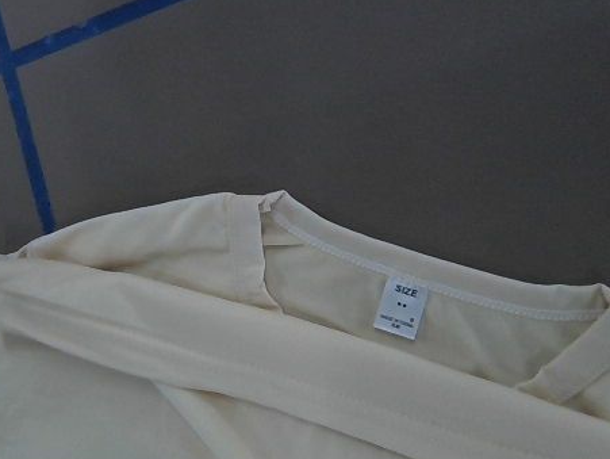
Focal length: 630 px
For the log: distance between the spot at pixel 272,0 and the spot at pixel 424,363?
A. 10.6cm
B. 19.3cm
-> B
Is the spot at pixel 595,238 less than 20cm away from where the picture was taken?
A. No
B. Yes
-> A
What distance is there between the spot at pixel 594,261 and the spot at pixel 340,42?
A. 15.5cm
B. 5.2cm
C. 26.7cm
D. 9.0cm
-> A
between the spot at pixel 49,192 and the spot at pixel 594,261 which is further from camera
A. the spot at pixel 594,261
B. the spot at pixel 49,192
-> B
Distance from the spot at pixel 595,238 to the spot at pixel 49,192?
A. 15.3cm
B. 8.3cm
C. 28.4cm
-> C
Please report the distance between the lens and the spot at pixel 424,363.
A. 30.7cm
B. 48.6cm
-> A
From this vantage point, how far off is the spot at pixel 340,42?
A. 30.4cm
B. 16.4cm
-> A
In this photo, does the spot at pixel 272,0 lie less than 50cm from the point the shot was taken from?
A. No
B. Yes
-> B
